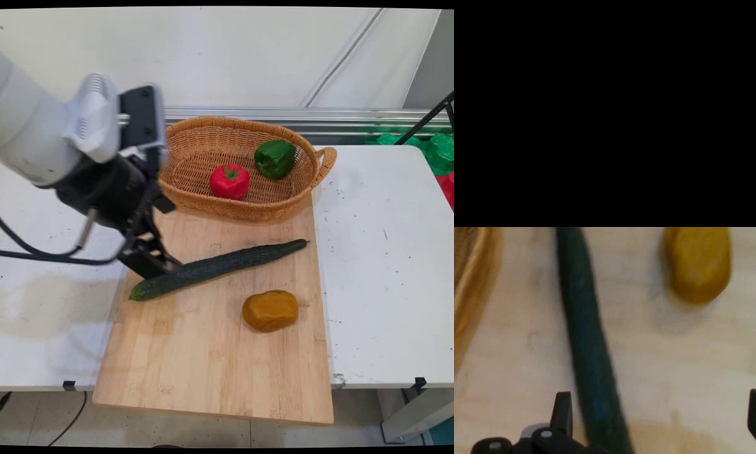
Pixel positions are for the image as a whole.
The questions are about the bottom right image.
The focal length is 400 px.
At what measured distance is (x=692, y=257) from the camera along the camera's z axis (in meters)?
0.353

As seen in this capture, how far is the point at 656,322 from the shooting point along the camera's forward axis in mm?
406

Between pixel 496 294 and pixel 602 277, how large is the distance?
120 mm

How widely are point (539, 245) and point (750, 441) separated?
0.959 feet

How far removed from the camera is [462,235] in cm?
44.4

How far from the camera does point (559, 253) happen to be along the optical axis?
40.7cm

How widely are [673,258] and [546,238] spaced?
0.153 metres

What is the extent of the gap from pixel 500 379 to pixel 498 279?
112 millimetres

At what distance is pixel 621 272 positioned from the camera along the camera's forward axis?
42.0 centimetres

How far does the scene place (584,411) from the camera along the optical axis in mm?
373

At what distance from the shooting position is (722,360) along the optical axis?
15.42 inches

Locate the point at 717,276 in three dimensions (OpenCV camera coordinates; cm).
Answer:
(9.7, -5.5, 35.0)

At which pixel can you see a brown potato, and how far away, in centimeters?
(697, 252), 35.4 centimeters

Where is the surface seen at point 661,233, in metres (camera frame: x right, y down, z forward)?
(0.059, -0.113, 0.421)

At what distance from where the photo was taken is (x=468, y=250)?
43.8cm
